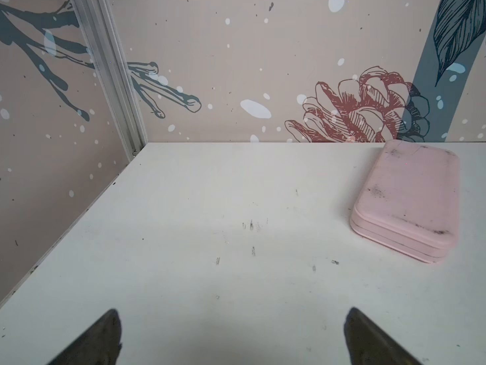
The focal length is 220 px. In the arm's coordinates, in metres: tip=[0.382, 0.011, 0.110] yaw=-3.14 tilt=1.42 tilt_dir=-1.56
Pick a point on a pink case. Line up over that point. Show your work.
Pink case: at (405, 213)
Spot straight below the gripper: below the image
Gap right in the image: about 0.180 m
Gap up in the image: about 0.126 m
Image right, in the arm's axes = (cos(yaw), sin(yaw)) = (cos(-3.14), sin(-3.14)) = (-1.000, -0.002)
Image up, in the arm's axes = (-sin(yaw), cos(yaw)) = (0.002, -1.000)
Move = gap right * image right + gap up * image up = 0.180 * (-1.000, -0.002) + 0.126 * (0.002, -1.000) = (-0.180, -0.126) m
New position = tip + move = (0.382, 0.011) + (-0.180, -0.126) = (0.202, -0.115) m
Distance to move = sqrt((-0.180)^2 + (-0.126)^2) = 0.220 m
Lined up before moving (within 0.02 m)? 0.220 >= 0.02, so no
